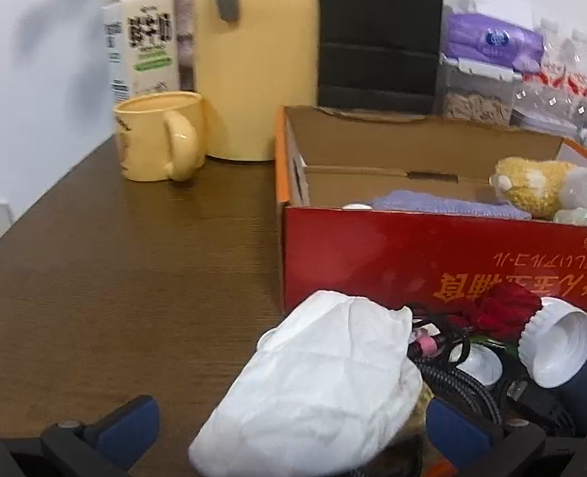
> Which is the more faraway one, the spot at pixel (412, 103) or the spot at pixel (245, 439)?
spot at pixel (412, 103)
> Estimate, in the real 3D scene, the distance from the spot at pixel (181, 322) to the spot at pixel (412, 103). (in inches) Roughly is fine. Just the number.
18
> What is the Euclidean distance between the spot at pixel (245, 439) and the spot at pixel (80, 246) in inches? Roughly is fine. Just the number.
9
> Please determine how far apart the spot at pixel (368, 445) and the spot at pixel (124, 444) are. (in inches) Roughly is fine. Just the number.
3
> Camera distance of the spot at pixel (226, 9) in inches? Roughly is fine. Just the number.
14
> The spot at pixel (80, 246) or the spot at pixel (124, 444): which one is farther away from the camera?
spot at pixel (80, 246)
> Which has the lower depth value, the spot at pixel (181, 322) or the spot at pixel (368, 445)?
spot at pixel (368, 445)
